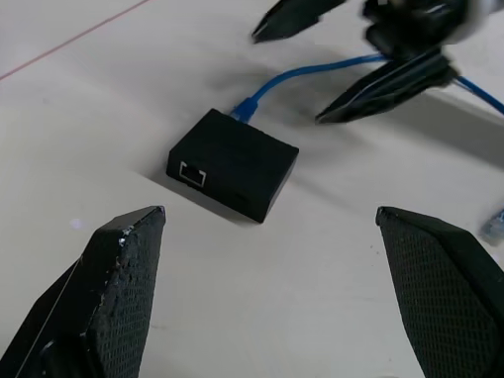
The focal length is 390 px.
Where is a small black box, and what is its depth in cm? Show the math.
Location: (226, 157)
Edges: (183, 138), (282, 187)
Size in the image = sqrt((282 - 183)^2 + (187 - 138)^2) = 110 px
Actual size ≈ 5.5 cm
Depth = focal length * actual size / size in the image = 390 * 5.5 / 110 = 19.5 cm
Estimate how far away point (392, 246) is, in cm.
9.7
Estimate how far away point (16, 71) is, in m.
0.225
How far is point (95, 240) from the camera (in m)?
0.075
